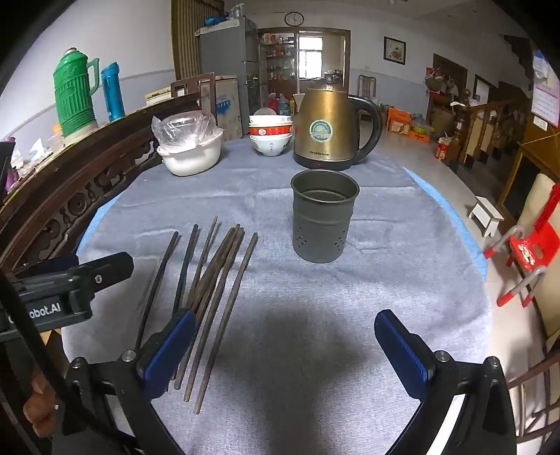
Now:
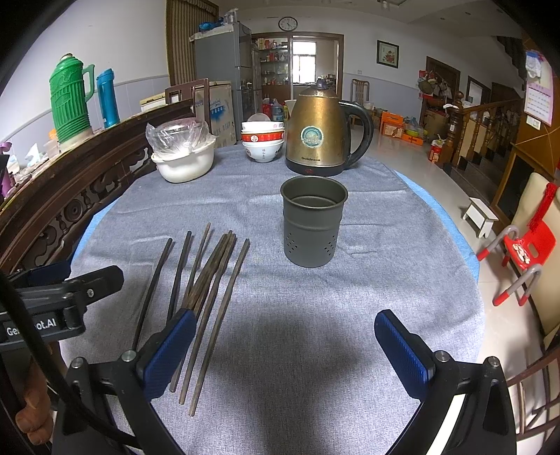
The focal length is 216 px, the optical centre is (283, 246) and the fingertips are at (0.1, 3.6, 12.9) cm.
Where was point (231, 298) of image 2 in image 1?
[238, 293]
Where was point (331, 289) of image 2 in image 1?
[341, 285]
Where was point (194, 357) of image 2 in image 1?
[200, 354]
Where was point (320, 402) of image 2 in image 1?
[328, 401]
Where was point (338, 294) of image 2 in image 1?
[348, 290]
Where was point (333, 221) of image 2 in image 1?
[343, 216]
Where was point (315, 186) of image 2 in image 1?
[325, 180]
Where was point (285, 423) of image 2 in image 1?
[293, 422]
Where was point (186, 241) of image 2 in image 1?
[192, 235]
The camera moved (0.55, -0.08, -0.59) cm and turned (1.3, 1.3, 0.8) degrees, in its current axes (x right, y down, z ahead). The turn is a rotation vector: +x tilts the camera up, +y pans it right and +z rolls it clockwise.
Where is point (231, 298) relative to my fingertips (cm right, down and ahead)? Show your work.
Same point in image 1: (238, 293)
Lens distortion: small
Without the rotation = (238, 293) rotated by (-1.3, -1.3, -0.8) degrees = (233, 299)
Disparity in x = 233 - 231 = 2 px, too small to triangulate
Estimated depth ~ 26.2 cm
Right of the camera ~ -6.6 cm
Down from the camera ~ 6.5 cm
Offset = (right, down, depth) - fingertips = (-6.6, 6.5, 26.2) - (0.1, 3.6, 12.9) = (-6.7, 2.9, 13.3) cm
Between the fingers? no
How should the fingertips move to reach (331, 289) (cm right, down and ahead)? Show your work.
Same point in image 1: (341, 285)
Lens distortion: small
Without the rotation = (341, 285) rotated by (-1.3, -1.3, -0.8) degrees = (337, 289)
Disparity in x = 337 - 331 = 6 px, too small to triangulate
Estimated depth ~ 27.1 cm
Right of the camera ~ 6.3 cm
Down from the camera ~ 5.6 cm
Offset = (right, down, depth) - fingertips = (6.3, 5.6, 27.1) - (0.1, 3.6, 12.9) = (6.2, 2.0, 14.2) cm
Between the fingers? no
